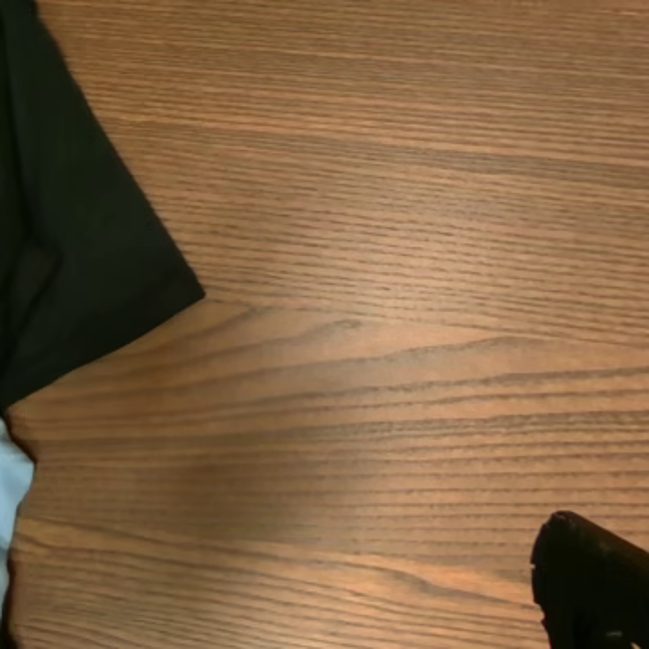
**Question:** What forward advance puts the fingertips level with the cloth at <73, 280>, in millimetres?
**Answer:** About 207mm, forward only.

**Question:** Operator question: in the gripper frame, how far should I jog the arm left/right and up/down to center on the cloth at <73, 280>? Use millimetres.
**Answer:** Shift 96mm to the left and 38mm down.

